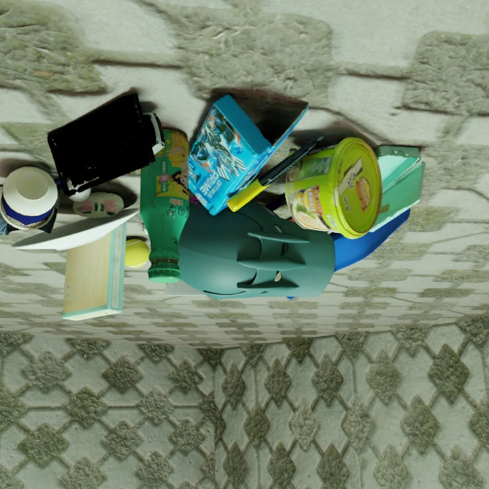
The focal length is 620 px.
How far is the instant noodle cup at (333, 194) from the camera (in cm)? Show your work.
Endpoints: (349, 137), (349, 238)
Physical span ≈ 15.1 cm
Span in the image = 238 - 137 = 101 px
Distance = focal length × physical span / span in the image = 620 × 15.1 / 101 = 92.7 cm
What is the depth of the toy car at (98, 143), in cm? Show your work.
Endpoints: (54, 162), (159, 120)
Physical span ≈ 15.2 cm
Span in the image = √((159 - 54)² + (162 - 120)²) = 113 px
Distance = focal length × physical span / span in the image = 620 × 15.2 / 113 = 83.4 cm
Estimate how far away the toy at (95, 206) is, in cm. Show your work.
Endpoints: (72, 206), (123, 203)
Physical span ≈ 9.0 cm
Span in the image = √((123 - 72)² + (206 - 203)²) = 51 px
Distance = focal length × physical span / span in the image = 620 × 9.0 / 51 = 109.4 cm
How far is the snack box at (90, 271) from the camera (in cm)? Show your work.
Endpoints: (116, 227), (112, 314)
Physical span ≈ 17.4 cm
Span in the image = √((116 - 112)² + (314 - 227)²) = 87 px
Distance = focal length × physical span / span in the image = 620 × 17.4 / 87 = 124.0 cm
